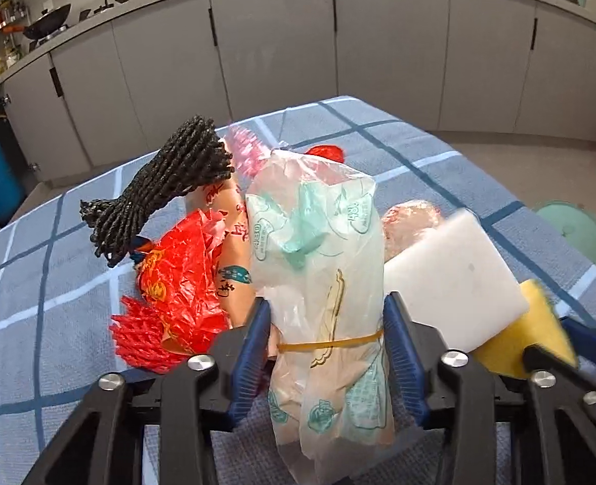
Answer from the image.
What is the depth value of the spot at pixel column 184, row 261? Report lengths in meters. Roughly 0.132 m.
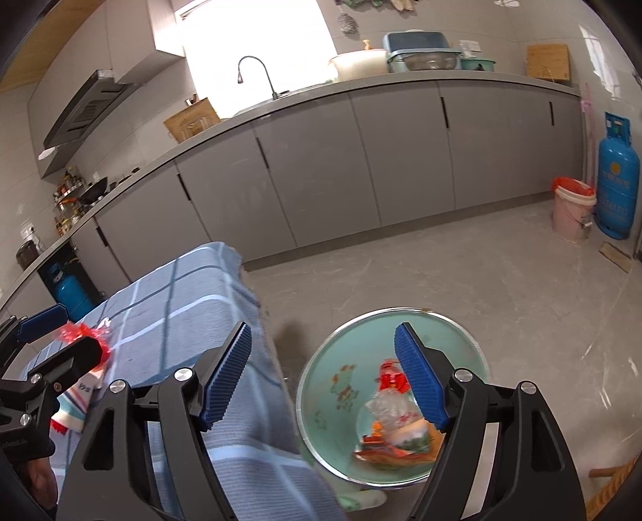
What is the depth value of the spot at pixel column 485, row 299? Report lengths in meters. Roughly 0.721 m.
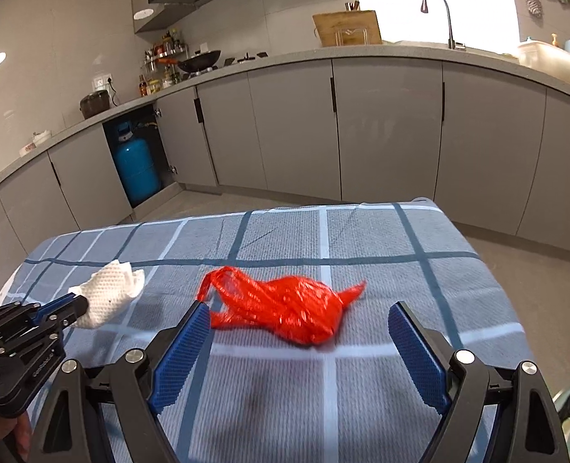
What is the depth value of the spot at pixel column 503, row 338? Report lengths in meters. Roughly 0.143 m.
